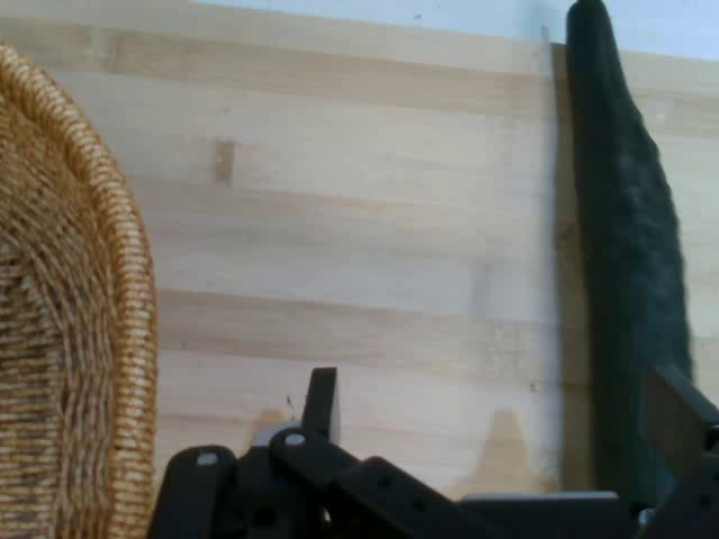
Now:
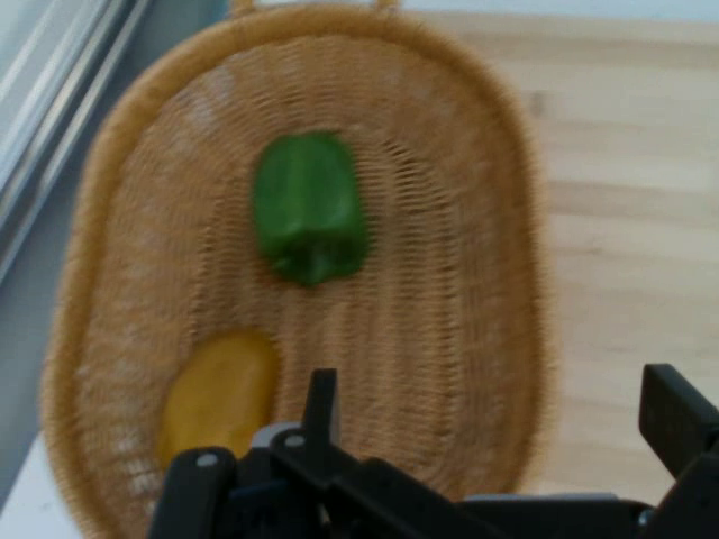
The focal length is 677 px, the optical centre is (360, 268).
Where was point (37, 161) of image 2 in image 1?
out of view
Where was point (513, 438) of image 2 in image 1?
out of view
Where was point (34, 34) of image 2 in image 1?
out of view
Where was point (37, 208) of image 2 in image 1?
out of view
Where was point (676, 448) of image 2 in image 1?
on the gripper
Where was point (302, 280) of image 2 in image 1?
out of view
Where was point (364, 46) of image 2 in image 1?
out of view
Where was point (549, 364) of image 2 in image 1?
out of view
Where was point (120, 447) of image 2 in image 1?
out of view
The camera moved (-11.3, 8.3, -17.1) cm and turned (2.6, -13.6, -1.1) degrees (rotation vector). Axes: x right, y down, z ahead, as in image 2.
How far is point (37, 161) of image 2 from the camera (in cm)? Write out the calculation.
Match in image 1: out of view, so can't triangulate
Depth ≈ 53.4 cm
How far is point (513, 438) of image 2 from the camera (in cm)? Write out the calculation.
Match in image 1: out of view, so can't triangulate
Depth ≈ 34.0 cm
